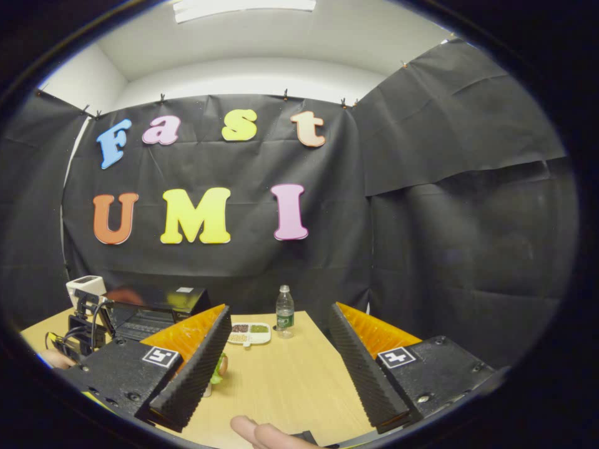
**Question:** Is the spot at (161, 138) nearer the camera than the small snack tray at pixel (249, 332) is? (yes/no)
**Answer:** no

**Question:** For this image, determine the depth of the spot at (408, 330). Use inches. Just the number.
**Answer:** 28.0

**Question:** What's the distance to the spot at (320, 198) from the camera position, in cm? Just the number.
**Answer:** 103.9

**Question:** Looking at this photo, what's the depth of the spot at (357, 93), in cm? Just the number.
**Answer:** 122.0

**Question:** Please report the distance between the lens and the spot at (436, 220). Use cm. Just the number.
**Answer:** 66.3

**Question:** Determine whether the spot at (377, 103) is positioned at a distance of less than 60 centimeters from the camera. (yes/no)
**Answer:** no

